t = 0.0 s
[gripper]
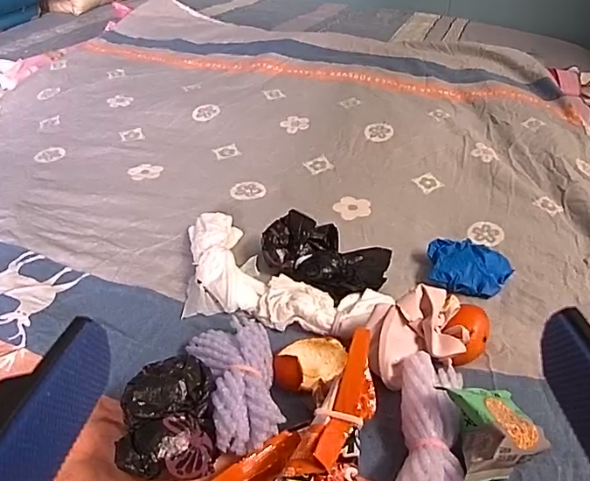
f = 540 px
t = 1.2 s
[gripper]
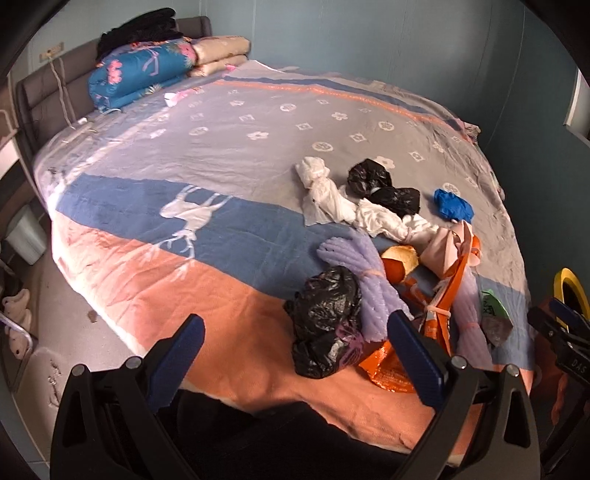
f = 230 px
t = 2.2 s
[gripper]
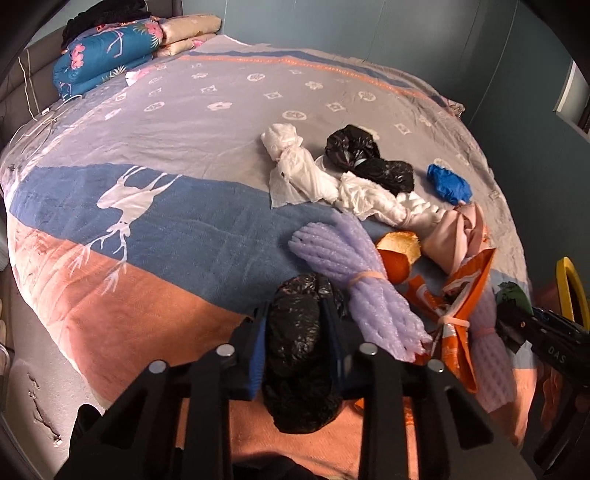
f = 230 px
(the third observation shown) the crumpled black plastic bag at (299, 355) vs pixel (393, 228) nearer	The crumpled black plastic bag at (299, 355).
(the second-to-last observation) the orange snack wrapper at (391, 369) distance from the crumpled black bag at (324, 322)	8.5 centimetres.
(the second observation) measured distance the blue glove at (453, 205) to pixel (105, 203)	61.9 centimetres.
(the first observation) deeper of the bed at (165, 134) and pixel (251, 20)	Pixel (251, 20).
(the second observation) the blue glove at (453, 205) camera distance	31.3 centimetres.
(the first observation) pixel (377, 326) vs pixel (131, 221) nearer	Pixel (377, 326).
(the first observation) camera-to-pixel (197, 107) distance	85.3 centimetres.
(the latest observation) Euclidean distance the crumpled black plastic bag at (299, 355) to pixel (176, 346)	9.0 centimetres.
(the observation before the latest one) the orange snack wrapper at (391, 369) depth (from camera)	16.7 centimetres.
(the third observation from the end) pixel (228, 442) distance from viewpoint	31.7 centimetres.
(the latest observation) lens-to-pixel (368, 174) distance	24.4 centimetres.
